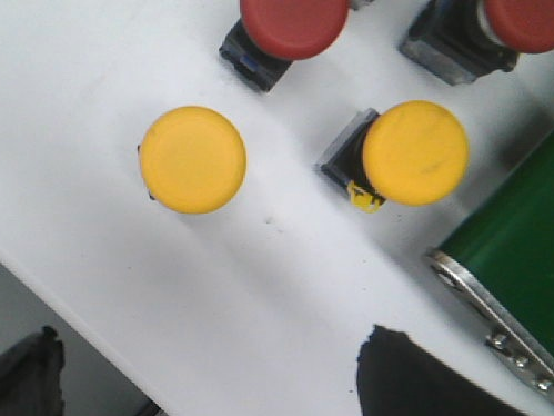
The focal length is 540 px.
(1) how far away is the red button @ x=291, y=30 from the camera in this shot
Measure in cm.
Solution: About 18.6 cm
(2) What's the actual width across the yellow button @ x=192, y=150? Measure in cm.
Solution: About 3.7 cm
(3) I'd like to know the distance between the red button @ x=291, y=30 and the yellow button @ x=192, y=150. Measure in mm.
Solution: About 52 mm
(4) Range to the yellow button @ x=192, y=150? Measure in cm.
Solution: About 19.0 cm
